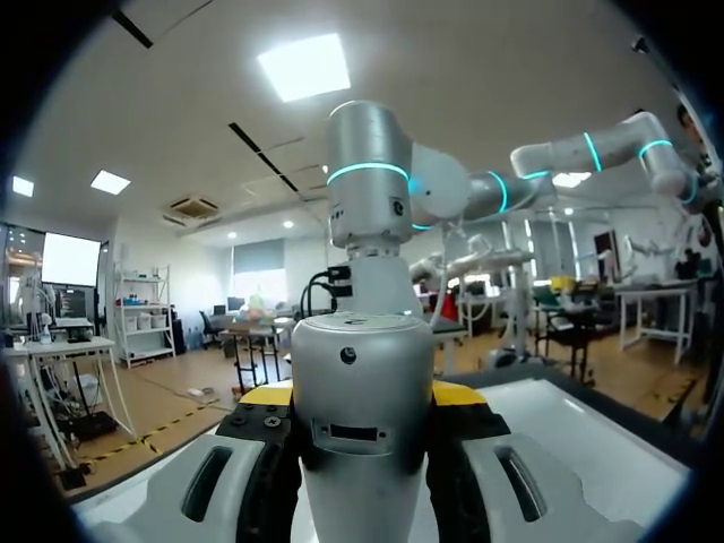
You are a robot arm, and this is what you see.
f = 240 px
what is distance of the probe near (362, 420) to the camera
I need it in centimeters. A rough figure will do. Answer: 7 centimeters or so.
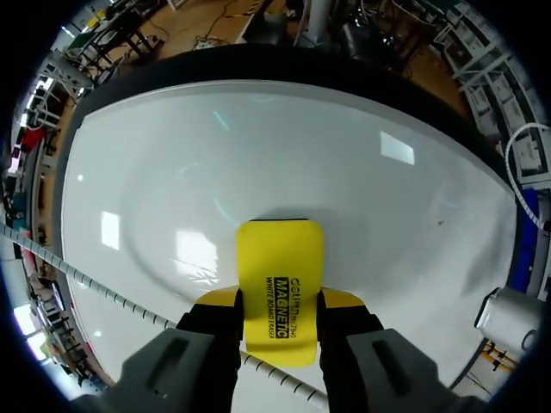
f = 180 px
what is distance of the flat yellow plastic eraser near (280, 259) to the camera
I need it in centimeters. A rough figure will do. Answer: 9 centimeters or so.
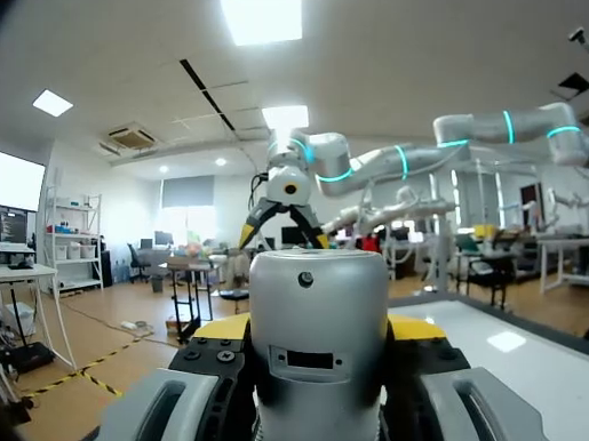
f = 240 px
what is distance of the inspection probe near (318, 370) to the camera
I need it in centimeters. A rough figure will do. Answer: 7 centimeters or so.
